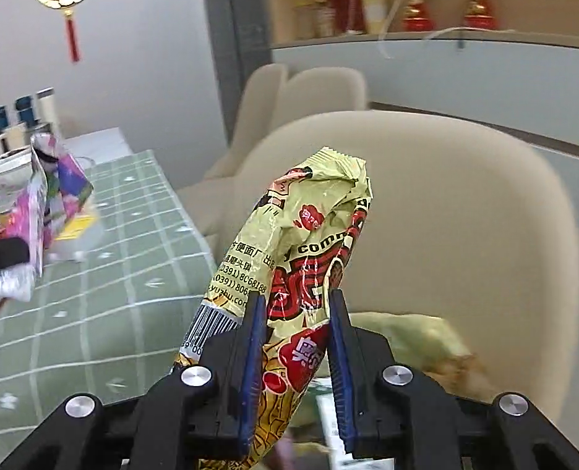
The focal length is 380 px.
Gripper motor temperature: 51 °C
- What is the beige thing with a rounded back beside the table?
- It's a chair.
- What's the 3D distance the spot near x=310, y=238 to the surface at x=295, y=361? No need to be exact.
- Straight-line distance, the spot near x=310, y=238 to the surface at x=295, y=361: 41 mm.
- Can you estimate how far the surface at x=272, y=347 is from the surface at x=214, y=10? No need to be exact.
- The distance of the surface at x=214, y=10 from the surface at x=272, y=347 is about 2205 mm.
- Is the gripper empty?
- No, it isn't.
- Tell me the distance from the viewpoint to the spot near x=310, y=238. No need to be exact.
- The spot near x=310, y=238 appears at a camera distance of 127 mm.
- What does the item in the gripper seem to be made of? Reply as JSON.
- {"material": "plastic film"}
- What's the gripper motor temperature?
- 51 °C
